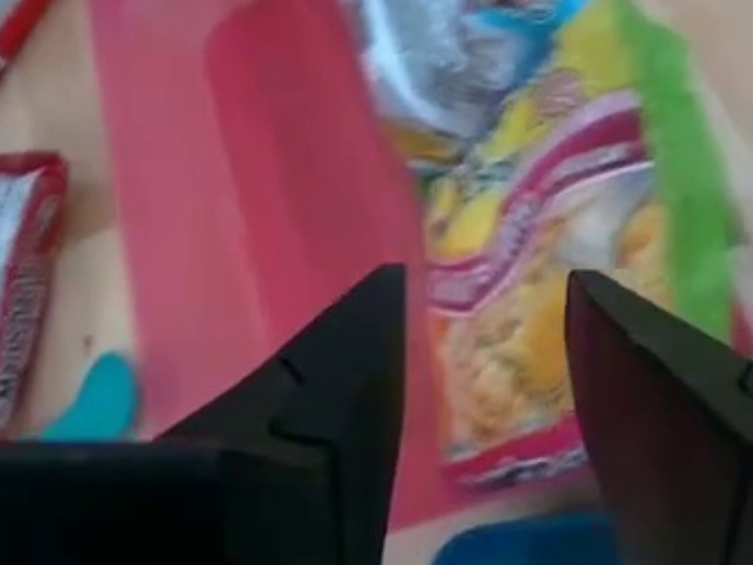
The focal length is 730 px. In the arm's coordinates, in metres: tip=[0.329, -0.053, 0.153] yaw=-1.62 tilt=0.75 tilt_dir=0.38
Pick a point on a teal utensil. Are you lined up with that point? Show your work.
Teal utensil: at (95, 420)
Going straight down, the gripper lands at: (621, 363)
Error right in the picture ≈ -0.227 m
Error up in the picture ≈ -0.021 m
Picture right, in the arm's axes = (cos(yaw), sin(yaw)) = (cos(-1.62), sin(-1.62)) = (-0.049, -0.999)
Picture up, in the arm's axes = (-sin(yaw), cos(yaw)) = (0.999, -0.049)
Move = error right × picture right + error up × picture up = -0.227 × (-0.049, -0.999) + (-0.021) × (0.999, -0.049) = (-0.010, 0.228) m
New position = tip + move = (0.329, -0.053) + (-0.010, 0.228) = (0.319, 0.175) m
Length of the move = √((-0.010)² + 0.228²) = 0.228 m
Lined up (within 0.02 m)? 0.228 ≥ 0.02, so no
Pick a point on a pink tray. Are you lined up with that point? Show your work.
Pink tray: at (270, 207)
Going straight down, the gripper lands at: (621, 363)
Error right in the picture ≈ -0.148 m
Error up in the picture ≈ 0.070 m
Picture right, in the arm's axes = (cos(yaw), sin(yaw)) = (cos(-1.62), sin(-1.62)) = (-0.049, -0.999)
Picture up, in the arm's axes = (-sin(yaw), cos(yaw)) = (0.999, -0.049)
Move = error right × picture right + error up × picture up = -0.148 × (-0.049, -0.999) + 0.070 × (0.999, -0.049) = (0.077, 0.144) m
New position = tip + move = (0.329, -0.053) + (0.077, 0.144) = (0.406, 0.091) m
Length of the move = √(0.077² + 0.144²) = 0.163 m
Lined up (within 0.02 m)? 0.163 ≥ 0.02, so no
